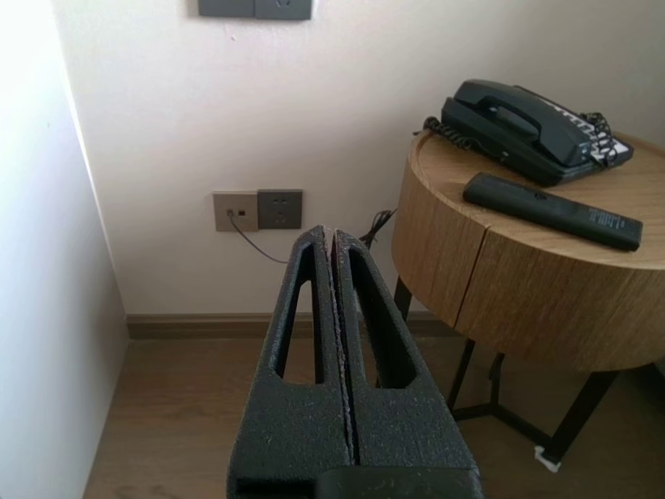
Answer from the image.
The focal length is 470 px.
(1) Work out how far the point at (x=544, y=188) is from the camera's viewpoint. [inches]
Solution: Around 24.3 inches
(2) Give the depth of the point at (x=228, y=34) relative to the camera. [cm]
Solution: Around 72.7 centimetres
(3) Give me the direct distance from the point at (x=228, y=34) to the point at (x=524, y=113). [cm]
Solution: Around 44.7 centimetres
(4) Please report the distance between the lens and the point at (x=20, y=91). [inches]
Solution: Around 23.2 inches
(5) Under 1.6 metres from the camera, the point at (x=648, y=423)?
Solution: Yep
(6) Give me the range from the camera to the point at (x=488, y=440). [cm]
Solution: Around 98.6 centimetres
